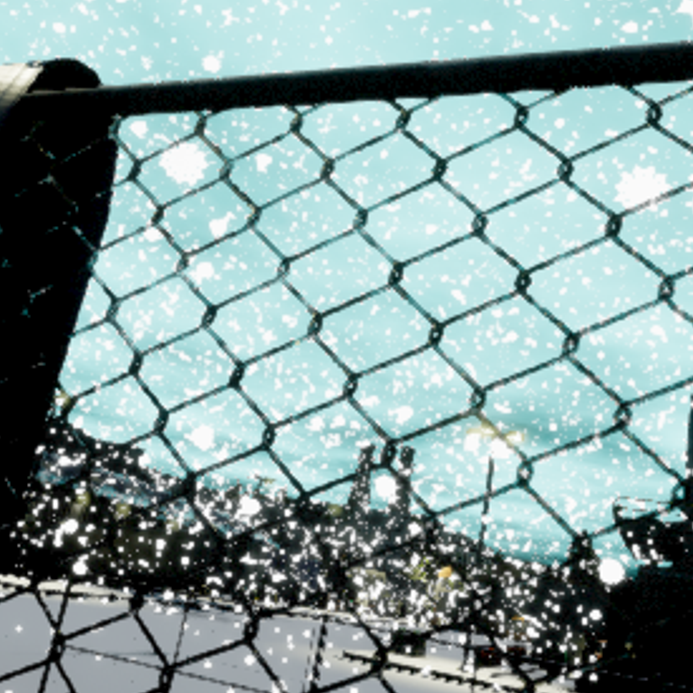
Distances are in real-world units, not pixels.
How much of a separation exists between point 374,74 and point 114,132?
42 cm

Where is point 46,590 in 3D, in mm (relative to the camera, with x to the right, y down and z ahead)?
(-14138, 11650, 38741)

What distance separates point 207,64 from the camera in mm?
7773

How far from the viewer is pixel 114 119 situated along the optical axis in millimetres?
1202

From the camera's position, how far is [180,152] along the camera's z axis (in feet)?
8.43

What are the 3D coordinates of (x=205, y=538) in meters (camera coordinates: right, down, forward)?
(-8.26, 11.41, 48.03)

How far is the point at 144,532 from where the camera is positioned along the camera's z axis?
49729 millimetres

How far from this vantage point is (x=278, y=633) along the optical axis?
39683 mm

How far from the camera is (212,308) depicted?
1.02m

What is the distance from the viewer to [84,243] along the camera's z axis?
114 cm

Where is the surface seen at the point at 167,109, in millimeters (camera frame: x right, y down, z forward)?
(-243, -325, 1134)

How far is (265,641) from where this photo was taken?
33.9 meters

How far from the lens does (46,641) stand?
21768 mm
